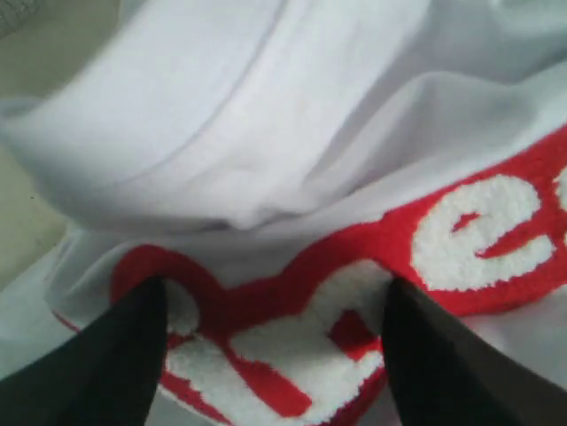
<question>Quick one: the surface at (224,274) nearer the lens than the surface at (120,407)? Yes or no?</question>
<answer>No.</answer>
<question>How much distance lies between the surface at (120,407) and the surface at (167,310), point to point in cm? No need to be exact.</question>
<answer>3 cm.</answer>
<question>Measure the surface at (108,412) to the surface at (565,259), straight line. In cm, please. No need to be exact.</question>
<answer>13 cm.</answer>
<question>Tell me the distance from the viewpoint to the surface at (167,310). In cm, please. No need to be exact.</question>
<answer>11 cm.</answer>
